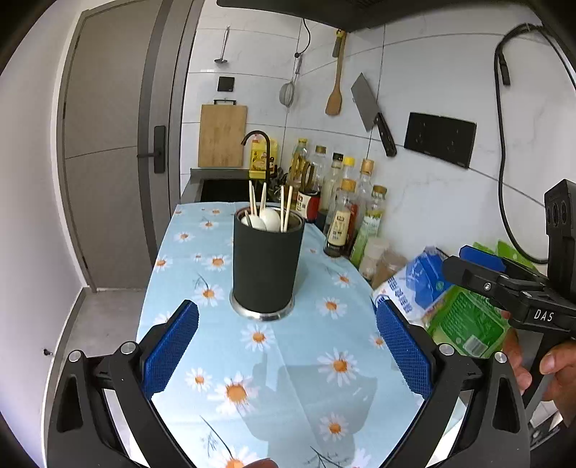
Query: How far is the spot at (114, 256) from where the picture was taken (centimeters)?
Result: 122.7 cm
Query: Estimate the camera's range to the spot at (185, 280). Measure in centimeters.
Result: 41.0 cm
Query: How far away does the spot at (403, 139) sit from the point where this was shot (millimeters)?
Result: 425 mm
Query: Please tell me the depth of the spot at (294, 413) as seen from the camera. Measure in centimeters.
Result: 21.8 cm
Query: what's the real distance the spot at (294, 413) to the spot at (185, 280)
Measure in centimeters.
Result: 31.9 cm
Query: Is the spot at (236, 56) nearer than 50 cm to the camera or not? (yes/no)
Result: no
